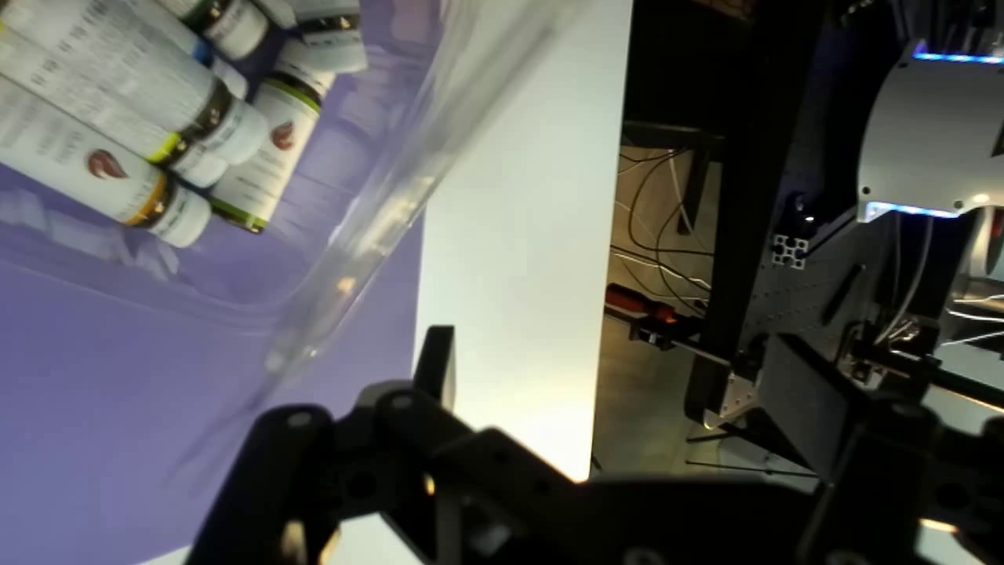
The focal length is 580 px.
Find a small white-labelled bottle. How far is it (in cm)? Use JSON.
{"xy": [92, 32], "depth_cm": 17.0}
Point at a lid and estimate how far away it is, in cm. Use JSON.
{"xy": [183, 222], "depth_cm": 22.3}
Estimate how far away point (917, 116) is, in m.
0.546
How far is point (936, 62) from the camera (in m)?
0.551
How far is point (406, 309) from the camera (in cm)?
32.9
